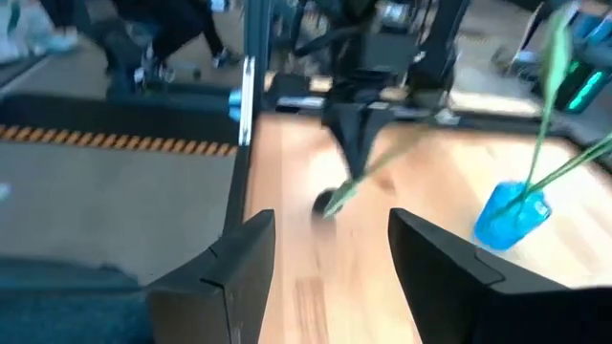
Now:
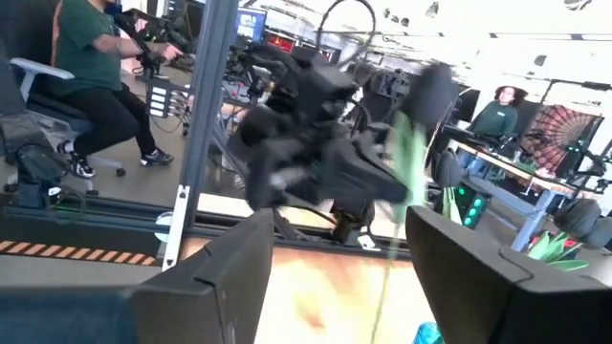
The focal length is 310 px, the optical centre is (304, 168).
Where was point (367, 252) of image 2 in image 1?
[444, 126]
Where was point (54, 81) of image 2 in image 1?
out of view
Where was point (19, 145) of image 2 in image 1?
[102, 30]
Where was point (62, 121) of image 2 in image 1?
[139, 26]
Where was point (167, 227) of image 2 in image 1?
[239, 105]
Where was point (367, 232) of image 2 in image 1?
[445, 105]
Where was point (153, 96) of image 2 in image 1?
out of view
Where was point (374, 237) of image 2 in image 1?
[453, 109]
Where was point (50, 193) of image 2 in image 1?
[136, 79]
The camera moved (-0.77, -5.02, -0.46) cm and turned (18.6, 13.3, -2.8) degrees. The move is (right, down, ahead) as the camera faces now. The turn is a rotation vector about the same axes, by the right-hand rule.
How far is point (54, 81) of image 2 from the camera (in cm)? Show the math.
Same point in image 1: out of view, so can't triangulate
Estimated depth ≈ 166.3 cm
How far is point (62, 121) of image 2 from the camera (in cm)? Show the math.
Same point in image 1: (139, 26)
Lens distortion: small
Corrected for the turn = (139, 26) rotated by (-18.6, -13.3, 2.8) degrees = (61, 113)
Parallax in y = 113 - 121 = -8 px, too small to triangulate
Estimated depth ≈ 172.2 cm
